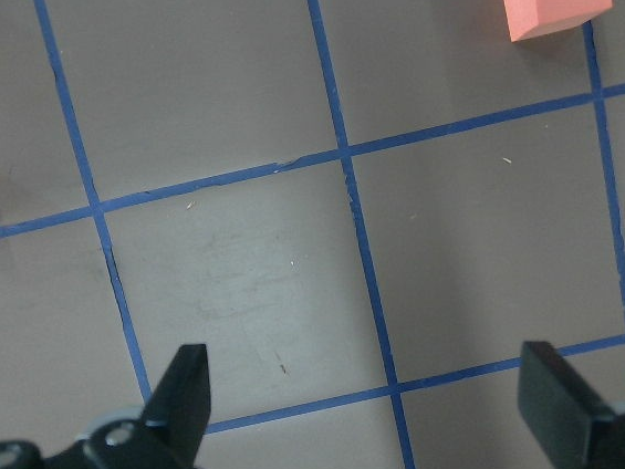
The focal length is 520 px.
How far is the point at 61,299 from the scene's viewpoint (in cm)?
50.8

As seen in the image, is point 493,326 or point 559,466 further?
point 493,326

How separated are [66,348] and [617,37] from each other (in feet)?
1.969

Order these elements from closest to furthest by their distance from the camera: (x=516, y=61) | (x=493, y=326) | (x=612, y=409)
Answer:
(x=612, y=409) < (x=516, y=61) < (x=493, y=326)

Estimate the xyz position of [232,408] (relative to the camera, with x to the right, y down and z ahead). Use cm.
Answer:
(-7.9, 17.4, 52.3)

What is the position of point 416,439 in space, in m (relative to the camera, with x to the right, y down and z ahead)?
(0.105, 0.208, 0.525)

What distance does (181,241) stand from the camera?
0.498 meters

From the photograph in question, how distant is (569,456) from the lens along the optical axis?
112mm

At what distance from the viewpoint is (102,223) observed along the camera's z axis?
0.497 metres

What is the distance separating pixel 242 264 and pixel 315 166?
118mm

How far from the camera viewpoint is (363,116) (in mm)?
477

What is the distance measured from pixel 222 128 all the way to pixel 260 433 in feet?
0.995

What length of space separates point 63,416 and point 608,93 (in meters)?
0.613

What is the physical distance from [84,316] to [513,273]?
41.9 centimetres

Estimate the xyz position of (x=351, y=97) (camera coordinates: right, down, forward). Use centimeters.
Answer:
(3.6, -12.6, 47.5)

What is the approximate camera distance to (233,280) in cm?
50.3

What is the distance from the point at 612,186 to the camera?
48.3 cm

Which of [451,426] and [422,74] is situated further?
[451,426]

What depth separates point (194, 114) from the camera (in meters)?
0.480

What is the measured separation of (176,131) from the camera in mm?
482

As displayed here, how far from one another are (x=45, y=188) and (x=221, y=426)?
0.287 m

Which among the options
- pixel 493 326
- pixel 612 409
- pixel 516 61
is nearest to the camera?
pixel 612 409
